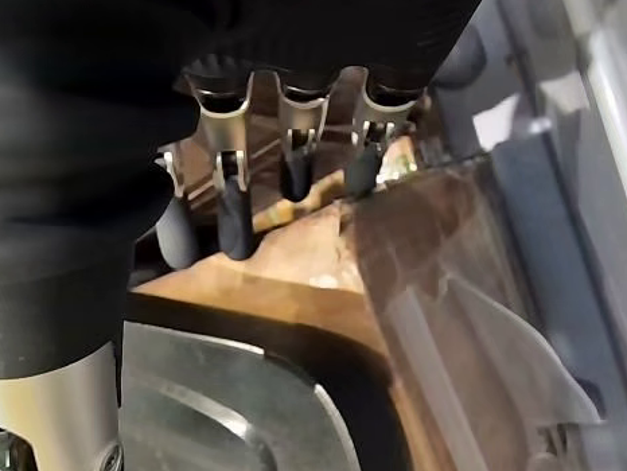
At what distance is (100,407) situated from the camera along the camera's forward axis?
0.07 metres

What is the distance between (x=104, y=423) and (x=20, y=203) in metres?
0.05

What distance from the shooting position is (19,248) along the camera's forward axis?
0.05 metres

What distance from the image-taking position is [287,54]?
8.1cm

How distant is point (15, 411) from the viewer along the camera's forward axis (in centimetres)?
6.5

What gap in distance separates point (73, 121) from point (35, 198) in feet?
0.04

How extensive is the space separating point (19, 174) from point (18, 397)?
4.1cm

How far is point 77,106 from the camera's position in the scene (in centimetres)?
4.6

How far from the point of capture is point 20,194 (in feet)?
0.15

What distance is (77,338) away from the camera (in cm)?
6.3

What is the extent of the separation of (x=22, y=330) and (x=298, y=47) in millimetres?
65

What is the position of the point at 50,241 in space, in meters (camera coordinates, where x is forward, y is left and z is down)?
(0.052, 0.033, 0.001)

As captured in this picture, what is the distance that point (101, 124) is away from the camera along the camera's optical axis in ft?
0.16

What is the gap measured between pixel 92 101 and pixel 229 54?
40 mm

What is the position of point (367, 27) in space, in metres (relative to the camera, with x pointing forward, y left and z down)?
(0.078, -0.009, -0.036)

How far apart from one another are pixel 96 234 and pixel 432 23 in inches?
2.68

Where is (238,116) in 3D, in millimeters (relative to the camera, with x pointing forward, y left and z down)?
(128, 22, -35)

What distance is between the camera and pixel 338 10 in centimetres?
7.2
